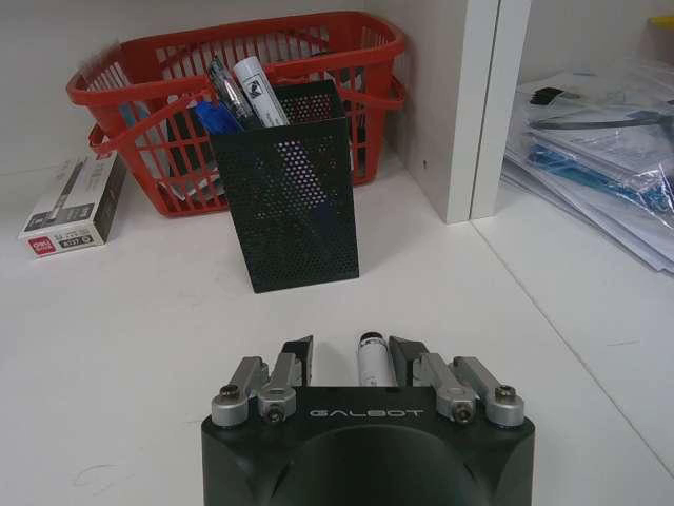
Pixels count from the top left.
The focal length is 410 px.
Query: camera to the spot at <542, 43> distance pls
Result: Close to 482 millimetres.
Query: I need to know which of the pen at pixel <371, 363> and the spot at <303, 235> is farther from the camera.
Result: The spot at <303, 235> is the more distant one.
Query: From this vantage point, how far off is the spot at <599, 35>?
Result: Its depth is about 488 millimetres.
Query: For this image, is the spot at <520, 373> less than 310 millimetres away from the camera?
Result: yep
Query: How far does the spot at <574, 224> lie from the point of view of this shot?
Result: Roughly 301 millimetres.
